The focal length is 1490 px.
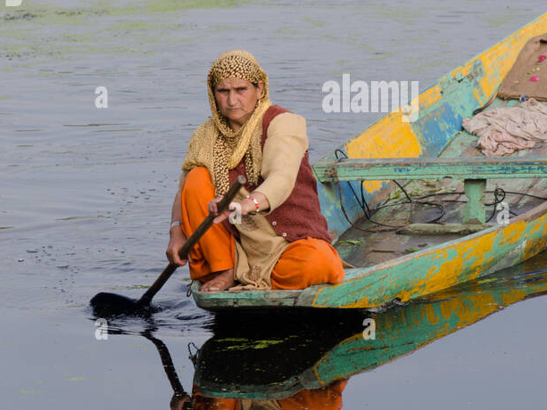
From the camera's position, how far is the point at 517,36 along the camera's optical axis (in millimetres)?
9419

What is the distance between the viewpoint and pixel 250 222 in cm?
600

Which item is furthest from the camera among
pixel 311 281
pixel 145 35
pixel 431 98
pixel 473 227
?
pixel 145 35

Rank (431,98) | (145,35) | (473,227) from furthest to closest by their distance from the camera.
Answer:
1. (145,35)
2. (431,98)
3. (473,227)

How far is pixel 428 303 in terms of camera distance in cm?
636

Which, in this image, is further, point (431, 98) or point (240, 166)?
point (431, 98)

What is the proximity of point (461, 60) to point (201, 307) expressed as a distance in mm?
4532

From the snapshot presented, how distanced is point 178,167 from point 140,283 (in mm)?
1719

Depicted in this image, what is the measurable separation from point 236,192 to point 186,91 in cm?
401

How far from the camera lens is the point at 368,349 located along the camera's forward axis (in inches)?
237

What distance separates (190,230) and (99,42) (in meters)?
5.13

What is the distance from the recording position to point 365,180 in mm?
7468

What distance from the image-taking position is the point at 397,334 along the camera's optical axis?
6.14m

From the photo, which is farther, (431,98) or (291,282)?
(431,98)

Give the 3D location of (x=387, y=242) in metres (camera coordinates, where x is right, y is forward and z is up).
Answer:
(0.54, 7.02, -0.18)

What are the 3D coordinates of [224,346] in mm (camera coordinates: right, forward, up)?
(-198, 6111, -575)

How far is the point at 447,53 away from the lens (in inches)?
406

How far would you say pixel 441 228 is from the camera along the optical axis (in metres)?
7.04

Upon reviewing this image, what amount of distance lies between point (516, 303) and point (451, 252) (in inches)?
17.1

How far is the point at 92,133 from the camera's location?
8.94 meters

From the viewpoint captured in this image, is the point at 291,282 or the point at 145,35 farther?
the point at 145,35

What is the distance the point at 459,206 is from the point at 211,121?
6.29 ft

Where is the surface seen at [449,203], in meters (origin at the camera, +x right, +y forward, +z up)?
(0.89, 7.53, 0.01)
